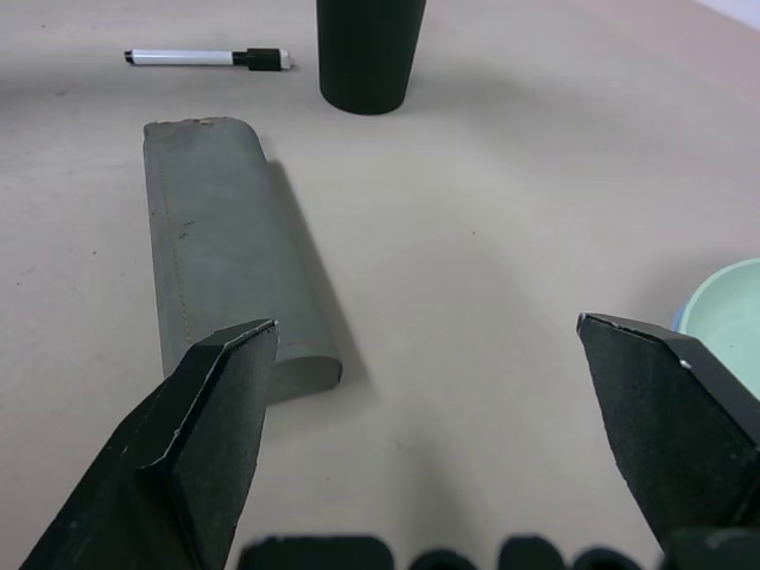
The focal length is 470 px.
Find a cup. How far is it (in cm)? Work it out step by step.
Position in the image: (369, 54)
Endpoints: (318, 57), (413, 57)
Apparent size = 413 - 318 = 95 px
Real size ≈ 5.8 cm
Depth = focal length · real size / apparent size = 470 · 5.8 / 95 = 28.7 cm
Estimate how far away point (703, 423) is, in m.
0.066
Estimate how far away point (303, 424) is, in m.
0.168
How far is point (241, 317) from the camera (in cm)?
16.3
